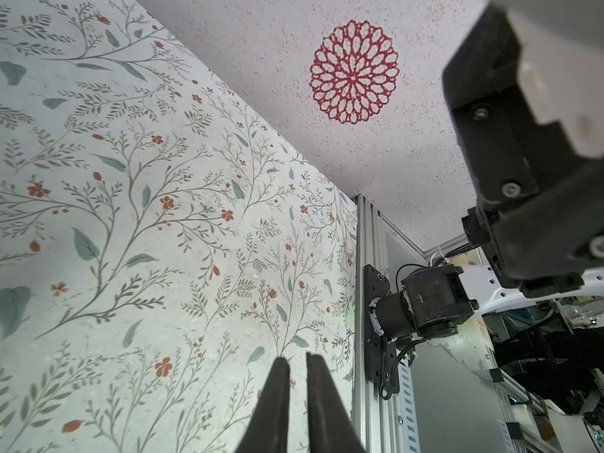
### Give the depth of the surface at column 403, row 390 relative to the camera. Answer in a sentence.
The surface at column 403, row 390 lies at roughly 413 mm from the camera.

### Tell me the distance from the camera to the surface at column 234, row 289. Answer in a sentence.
Seen from the camera, the surface at column 234, row 289 lies at a depth of 294 mm.

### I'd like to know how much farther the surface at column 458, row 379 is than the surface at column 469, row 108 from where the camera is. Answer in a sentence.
The surface at column 458, row 379 is more remote from the camera than the surface at column 469, row 108 by 410 mm.

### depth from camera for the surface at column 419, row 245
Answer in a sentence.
The z-distance from the camera to the surface at column 419, row 245 is 738 mm.

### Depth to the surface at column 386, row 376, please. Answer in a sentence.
The scene depth at the surface at column 386, row 376 is 384 mm.

